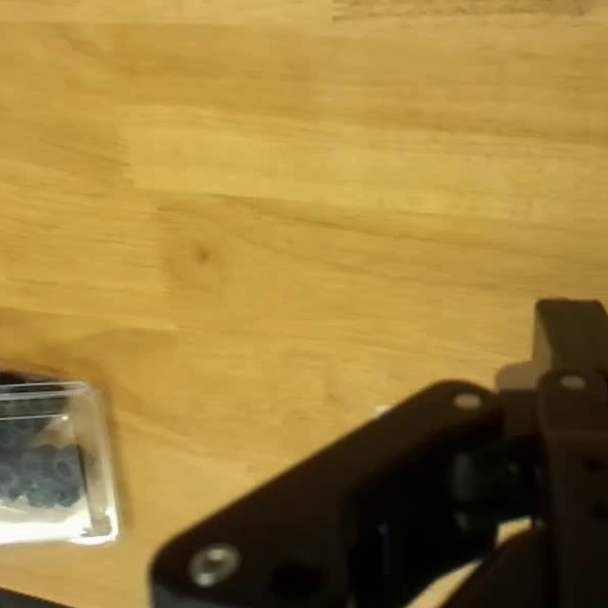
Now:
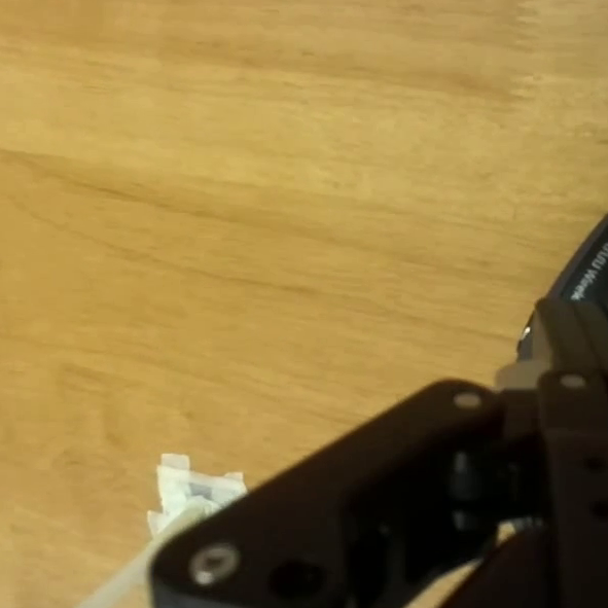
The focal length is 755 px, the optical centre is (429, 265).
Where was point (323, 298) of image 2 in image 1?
[505, 291]
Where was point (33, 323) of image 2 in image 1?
[259, 322]
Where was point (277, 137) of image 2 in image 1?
[464, 180]
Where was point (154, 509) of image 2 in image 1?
hidden
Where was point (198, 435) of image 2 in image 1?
[406, 391]
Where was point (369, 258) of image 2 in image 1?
[541, 262]
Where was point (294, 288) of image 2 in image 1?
[482, 285]
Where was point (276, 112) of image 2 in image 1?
[462, 163]
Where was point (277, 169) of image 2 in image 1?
[465, 202]
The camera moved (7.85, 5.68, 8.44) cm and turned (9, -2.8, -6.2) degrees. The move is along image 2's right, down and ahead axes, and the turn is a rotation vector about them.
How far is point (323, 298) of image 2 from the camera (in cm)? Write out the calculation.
Same point in image 1: (505, 291)
Lens distortion: small
With the camera's turn undone = (505, 291) rotated by (-9, 2.8, 6.2) degrees = (534, 422)
Parallax in x = 534 − 323 = 211 px
Pixels from centre = 534 − 429 = 105 px
Depth = (focal length × move right − pixels from centre × move ahead) / parallax = (755 × 7.85 − 105 × 8.44) / 211 = (5926.75 − 886.2) / 211 = 5040.55 / 211 = 23.9 cm
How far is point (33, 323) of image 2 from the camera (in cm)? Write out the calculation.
Same point in image 1: (259, 322)
Lens distortion: small
With the camera's turn undone = (259, 322) rotated by (-9, 2.8, 6.2) degrees = (282, 425)
Parallax in x = 282 − 33 = 249 px
Pixels from centre = 282 − 429 = -147 px
Depth = (focal length × move right − pixels from centre × move ahead) / parallax = (755 × 7.85 − (-147) × 8.44) / 249 = (5926.75 − (-1240.68)) / 249 = 7167.43 / 249 = 28.8 cm
